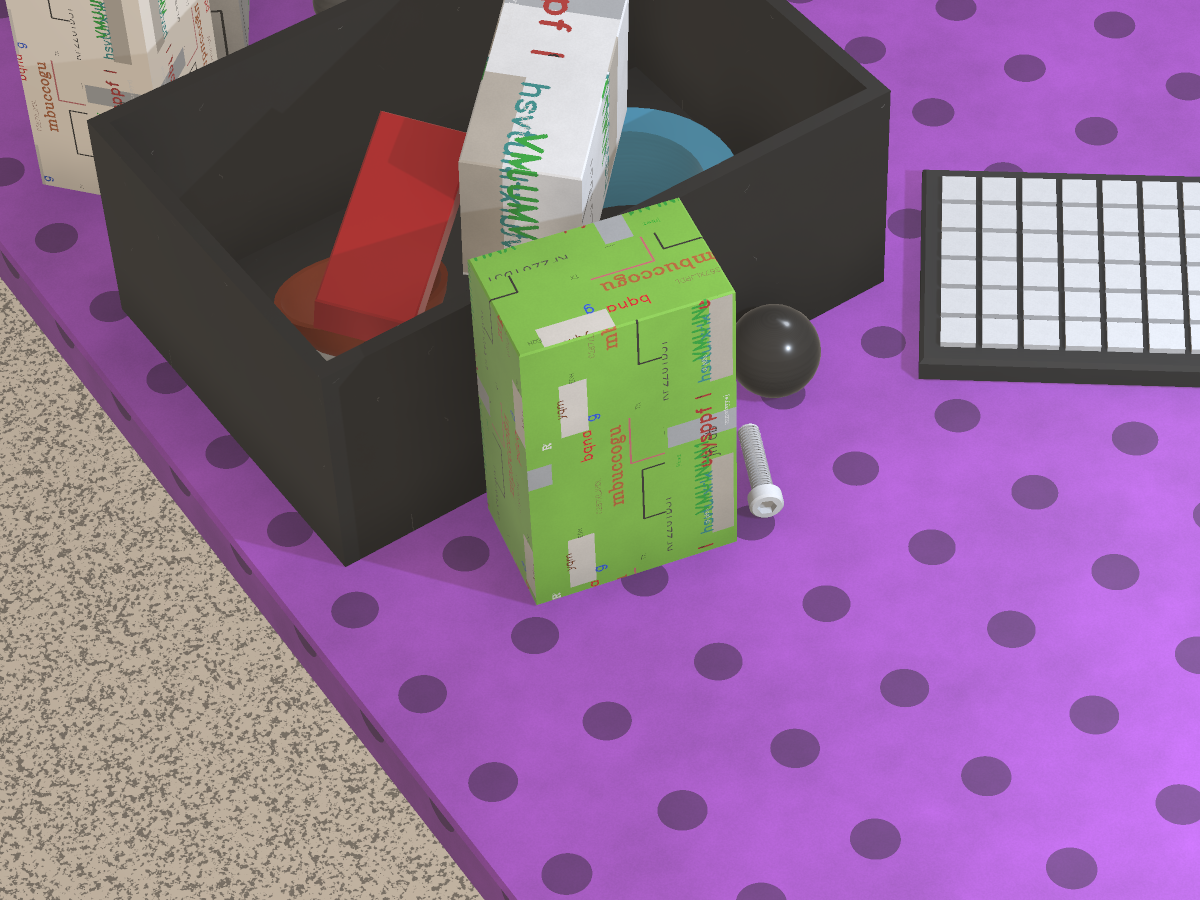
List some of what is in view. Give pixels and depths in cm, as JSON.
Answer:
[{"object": "box", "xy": [607, 398], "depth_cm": 146.8}, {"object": "block", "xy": [392, 229], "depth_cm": 156.0}]

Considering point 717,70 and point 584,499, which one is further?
point 717,70

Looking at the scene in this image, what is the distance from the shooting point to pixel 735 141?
5.651ft

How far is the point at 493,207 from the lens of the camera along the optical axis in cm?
156.8

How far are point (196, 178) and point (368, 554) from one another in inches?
8.10

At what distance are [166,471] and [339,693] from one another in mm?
157

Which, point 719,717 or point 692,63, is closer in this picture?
point 719,717

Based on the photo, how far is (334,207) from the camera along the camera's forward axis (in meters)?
1.711

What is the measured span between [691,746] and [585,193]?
0.252 m

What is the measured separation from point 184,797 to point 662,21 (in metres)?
0.829

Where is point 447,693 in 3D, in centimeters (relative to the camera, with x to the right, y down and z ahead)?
(-6.5, 10.4, 151.4)

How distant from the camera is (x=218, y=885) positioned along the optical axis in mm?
2313

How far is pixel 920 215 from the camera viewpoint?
5.590 ft

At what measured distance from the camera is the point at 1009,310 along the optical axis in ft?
5.363

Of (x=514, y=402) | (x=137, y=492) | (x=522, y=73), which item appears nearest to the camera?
(x=514, y=402)

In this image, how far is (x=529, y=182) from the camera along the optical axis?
60.97 inches

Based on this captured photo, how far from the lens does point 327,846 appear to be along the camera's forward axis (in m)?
2.331

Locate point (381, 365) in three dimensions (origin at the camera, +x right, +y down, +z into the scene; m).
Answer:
(-0.092, -0.036, 1.494)
